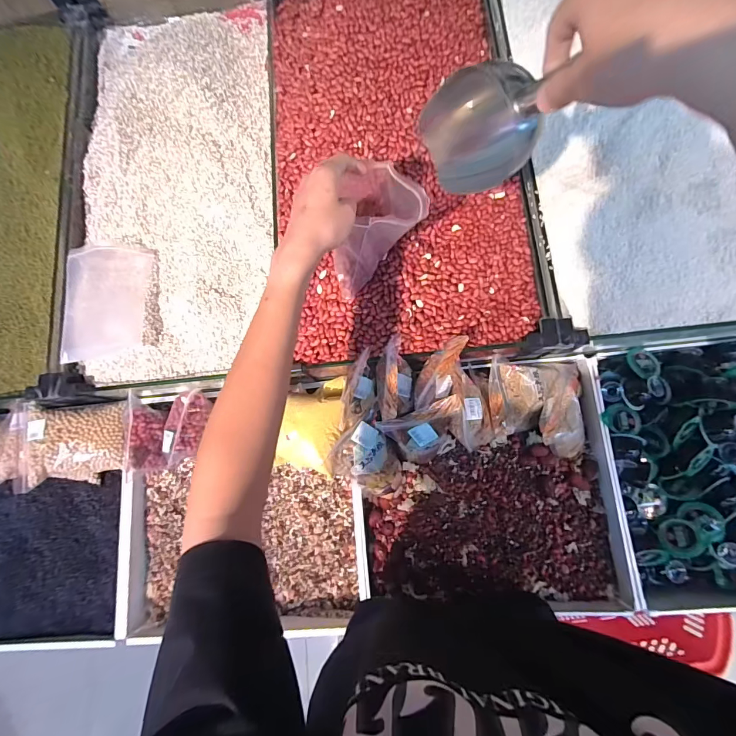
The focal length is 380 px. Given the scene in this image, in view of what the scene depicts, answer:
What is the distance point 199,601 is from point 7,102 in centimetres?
100.5

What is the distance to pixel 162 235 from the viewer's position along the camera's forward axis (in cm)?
67.4

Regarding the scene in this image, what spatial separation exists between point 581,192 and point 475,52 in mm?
343

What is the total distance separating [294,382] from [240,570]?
0.412 metres

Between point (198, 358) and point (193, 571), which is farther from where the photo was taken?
point (198, 358)

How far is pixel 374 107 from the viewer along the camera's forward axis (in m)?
0.634

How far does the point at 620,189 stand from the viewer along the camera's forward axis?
0.572m

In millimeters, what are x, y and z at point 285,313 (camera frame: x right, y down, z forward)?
(-72, -48, 332)

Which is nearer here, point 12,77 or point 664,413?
point 664,413

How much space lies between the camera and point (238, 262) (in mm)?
670

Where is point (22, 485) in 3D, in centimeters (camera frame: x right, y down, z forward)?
(-58.4, 19.9, 63.8)

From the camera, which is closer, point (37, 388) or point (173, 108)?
point (37, 388)

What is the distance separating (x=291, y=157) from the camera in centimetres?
65.8

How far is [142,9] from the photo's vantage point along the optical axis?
79.3cm

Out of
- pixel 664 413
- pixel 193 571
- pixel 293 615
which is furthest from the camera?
pixel 293 615

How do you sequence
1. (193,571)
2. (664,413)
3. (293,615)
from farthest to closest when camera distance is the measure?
(293,615) > (664,413) > (193,571)

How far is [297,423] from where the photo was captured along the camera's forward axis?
576 mm

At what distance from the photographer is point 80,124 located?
74.6cm

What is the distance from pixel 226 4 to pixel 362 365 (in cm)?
85.8

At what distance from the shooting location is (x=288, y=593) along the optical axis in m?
0.688

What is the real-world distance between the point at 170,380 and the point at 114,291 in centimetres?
19.3

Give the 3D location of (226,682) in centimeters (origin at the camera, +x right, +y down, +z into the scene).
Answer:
(-7.5, 16.8, 20.2)

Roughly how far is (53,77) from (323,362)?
79.4 centimetres
